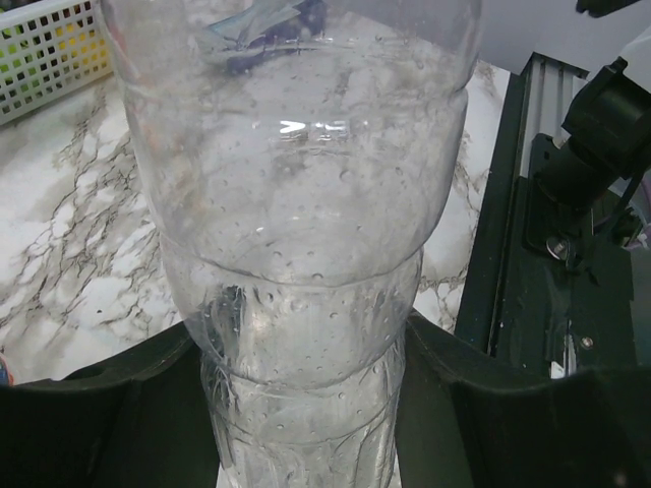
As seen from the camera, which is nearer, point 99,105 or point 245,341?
point 245,341

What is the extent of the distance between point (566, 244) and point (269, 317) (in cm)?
42.0

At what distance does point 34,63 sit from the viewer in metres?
0.34

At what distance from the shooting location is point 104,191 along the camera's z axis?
1.136ft

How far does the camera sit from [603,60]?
0.60 metres

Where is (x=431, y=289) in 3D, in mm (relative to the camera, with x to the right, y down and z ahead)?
(91, 35, 350)

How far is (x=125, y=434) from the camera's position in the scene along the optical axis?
6.4 cm

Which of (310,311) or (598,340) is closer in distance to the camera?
(310,311)

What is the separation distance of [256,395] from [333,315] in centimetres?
1.8

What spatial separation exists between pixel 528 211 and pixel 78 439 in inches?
17.69

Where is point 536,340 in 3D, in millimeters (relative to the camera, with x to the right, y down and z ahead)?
(180, 79, 341)

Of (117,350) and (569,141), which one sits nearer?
(117,350)

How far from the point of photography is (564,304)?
36.5cm

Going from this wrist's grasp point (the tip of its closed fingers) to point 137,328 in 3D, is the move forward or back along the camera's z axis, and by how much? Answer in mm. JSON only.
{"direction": "forward", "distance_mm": 136}

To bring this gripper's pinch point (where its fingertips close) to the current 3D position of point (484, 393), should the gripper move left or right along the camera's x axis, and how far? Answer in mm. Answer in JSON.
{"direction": "right", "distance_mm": 27}

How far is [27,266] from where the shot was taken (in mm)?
296

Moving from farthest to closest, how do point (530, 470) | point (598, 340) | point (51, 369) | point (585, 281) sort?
point (585, 281)
point (598, 340)
point (51, 369)
point (530, 470)

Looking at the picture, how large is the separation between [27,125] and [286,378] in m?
0.44

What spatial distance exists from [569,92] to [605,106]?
0.31 meters

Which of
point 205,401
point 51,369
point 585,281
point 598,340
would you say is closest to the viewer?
point 205,401

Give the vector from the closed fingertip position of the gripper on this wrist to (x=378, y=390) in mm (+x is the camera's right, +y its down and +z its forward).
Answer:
(16, 7, -76)

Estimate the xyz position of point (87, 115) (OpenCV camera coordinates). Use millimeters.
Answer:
(-240, -133, 394)

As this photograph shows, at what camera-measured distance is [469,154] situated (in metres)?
0.47

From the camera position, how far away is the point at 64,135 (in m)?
0.37

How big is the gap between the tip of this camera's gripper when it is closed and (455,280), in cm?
24.3

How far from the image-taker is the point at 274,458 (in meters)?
0.07

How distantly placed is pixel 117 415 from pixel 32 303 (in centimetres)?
28.4
